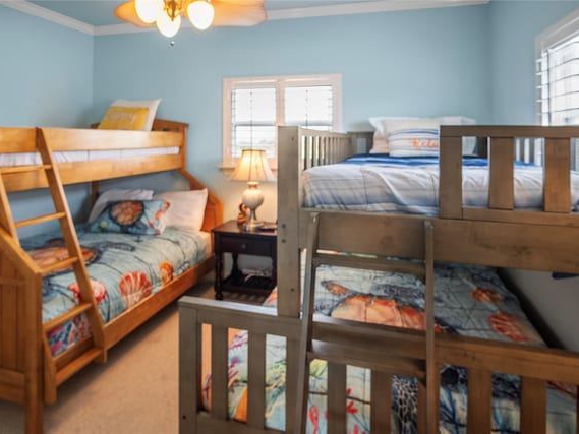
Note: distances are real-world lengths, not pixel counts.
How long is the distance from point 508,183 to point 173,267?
7.91 feet

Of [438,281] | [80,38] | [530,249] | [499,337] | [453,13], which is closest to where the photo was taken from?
[530,249]

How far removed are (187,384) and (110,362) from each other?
117 cm

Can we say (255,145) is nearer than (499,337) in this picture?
No

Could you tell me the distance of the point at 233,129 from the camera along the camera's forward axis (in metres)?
3.64

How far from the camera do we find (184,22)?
3523 millimetres

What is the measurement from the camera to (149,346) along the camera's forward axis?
252cm

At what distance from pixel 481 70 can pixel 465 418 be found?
2.81 metres

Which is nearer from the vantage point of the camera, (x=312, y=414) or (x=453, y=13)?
(x=312, y=414)

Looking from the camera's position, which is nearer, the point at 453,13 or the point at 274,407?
the point at 274,407

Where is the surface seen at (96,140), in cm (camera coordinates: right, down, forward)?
(-129, -51, 252)

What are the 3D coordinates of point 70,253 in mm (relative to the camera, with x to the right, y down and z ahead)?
(-1182, 198, 2031)

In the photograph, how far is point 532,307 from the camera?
218cm

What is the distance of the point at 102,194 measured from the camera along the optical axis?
3711 mm

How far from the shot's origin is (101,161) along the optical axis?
103 inches

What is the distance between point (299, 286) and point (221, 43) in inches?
119

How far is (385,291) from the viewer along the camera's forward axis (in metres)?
2.15

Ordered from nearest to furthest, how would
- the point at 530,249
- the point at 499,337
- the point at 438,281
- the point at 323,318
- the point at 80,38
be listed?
the point at 530,249, the point at 323,318, the point at 499,337, the point at 438,281, the point at 80,38

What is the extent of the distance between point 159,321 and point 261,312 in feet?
6.00

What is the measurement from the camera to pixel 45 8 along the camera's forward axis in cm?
328

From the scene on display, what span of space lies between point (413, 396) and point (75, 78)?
13.3ft

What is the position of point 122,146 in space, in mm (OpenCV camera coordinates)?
(-1238, -520, 2797)

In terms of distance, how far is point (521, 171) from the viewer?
1.24 metres
